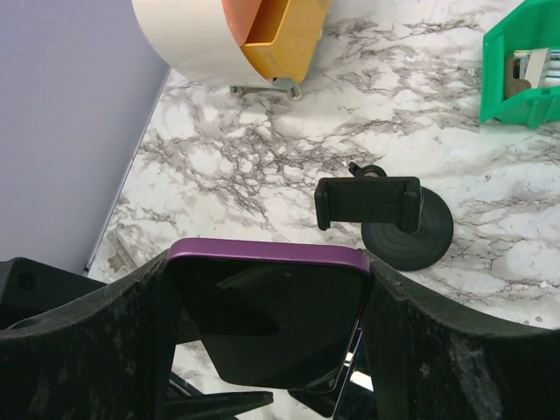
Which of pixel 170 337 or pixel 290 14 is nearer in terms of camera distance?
pixel 170 337

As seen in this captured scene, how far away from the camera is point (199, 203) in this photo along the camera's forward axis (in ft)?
2.016

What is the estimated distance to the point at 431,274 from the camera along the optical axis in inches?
16.46

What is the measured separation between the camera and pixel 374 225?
449 millimetres

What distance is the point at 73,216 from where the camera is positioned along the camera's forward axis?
27.93 inches

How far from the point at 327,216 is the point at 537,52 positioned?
1.141 ft

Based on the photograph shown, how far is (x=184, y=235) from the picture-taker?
61.4 cm

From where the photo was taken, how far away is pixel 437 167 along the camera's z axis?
1.462 ft

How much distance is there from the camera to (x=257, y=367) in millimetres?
183

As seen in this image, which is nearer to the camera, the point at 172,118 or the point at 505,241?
the point at 505,241

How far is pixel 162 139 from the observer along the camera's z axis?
2.310ft

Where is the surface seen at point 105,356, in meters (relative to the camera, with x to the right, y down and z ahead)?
(-0.041, 0.034, 0.079)

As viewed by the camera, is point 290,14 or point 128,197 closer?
point 290,14

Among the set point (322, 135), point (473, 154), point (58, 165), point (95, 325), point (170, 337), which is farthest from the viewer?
point (58, 165)

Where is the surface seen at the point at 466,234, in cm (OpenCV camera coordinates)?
(22.2, 2.7, 41.1)

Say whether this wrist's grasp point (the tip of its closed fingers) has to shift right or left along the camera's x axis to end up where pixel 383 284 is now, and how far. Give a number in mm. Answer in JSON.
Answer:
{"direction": "right", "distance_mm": 36}

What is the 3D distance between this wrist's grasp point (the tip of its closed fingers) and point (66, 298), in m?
0.093

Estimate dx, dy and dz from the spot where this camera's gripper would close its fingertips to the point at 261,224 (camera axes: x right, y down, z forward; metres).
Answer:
(-0.028, -0.001, 0.397)

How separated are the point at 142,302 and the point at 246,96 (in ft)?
1.900

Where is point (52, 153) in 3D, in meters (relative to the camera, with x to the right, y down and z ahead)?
(-0.438, -0.112, 0.645)

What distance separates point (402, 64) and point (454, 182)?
0.198 meters

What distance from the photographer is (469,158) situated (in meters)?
0.430

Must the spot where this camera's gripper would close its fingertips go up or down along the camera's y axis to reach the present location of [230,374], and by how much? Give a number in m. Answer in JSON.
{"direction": "down", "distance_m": 0.074}

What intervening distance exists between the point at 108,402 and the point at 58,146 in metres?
0.710

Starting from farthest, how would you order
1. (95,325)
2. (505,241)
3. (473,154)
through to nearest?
(473,154) > (505,241) > (95,325)

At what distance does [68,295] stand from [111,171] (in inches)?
26.52

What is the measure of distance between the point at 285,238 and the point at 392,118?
0.766 ft
